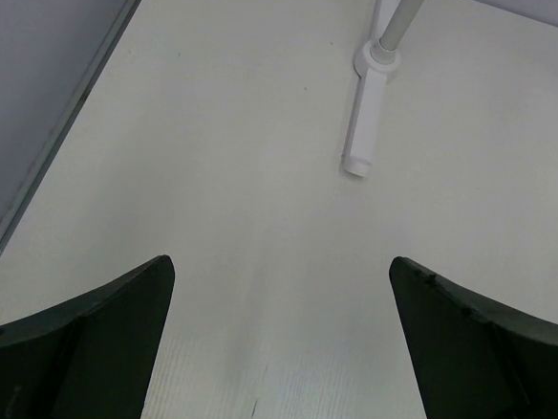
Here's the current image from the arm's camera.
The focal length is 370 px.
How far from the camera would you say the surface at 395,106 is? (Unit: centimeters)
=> Maybe 50.2 cm.
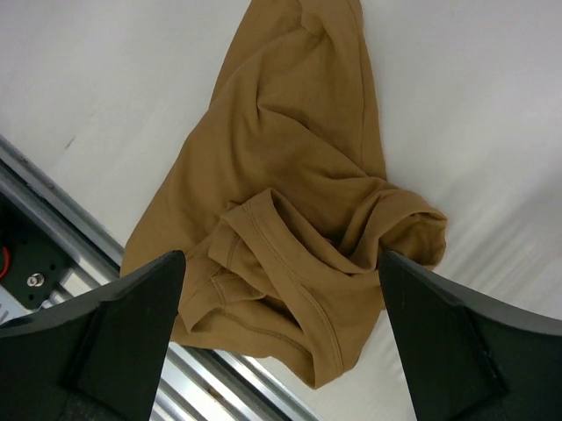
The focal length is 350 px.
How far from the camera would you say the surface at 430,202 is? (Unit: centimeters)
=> Maybe 29.6 cm.
